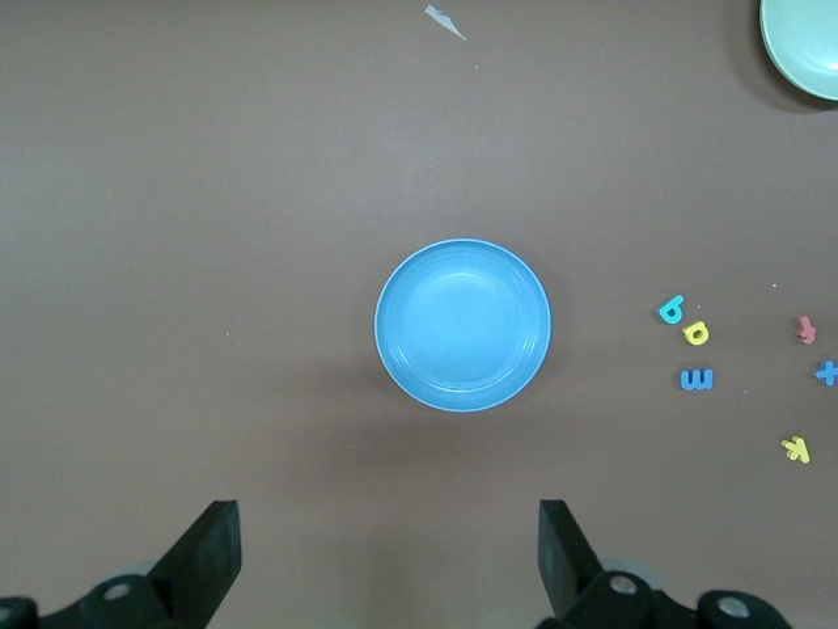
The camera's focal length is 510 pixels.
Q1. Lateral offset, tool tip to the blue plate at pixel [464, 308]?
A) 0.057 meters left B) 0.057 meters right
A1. B)

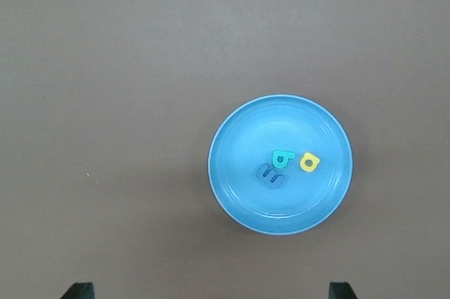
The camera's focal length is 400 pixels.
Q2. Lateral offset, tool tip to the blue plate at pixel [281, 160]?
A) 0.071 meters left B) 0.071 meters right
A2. B)

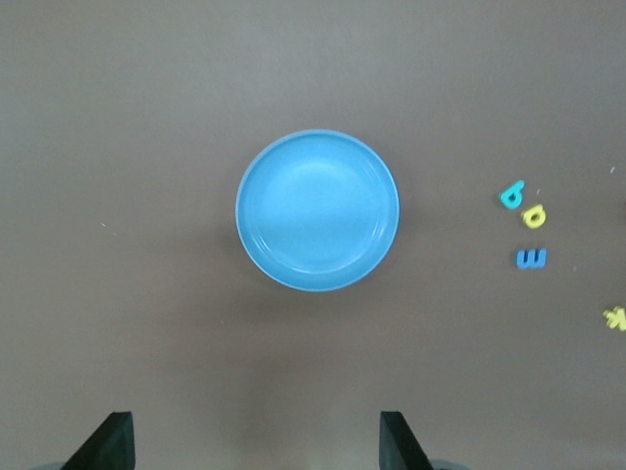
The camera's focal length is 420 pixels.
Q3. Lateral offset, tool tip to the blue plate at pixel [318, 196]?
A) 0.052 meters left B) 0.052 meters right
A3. B)

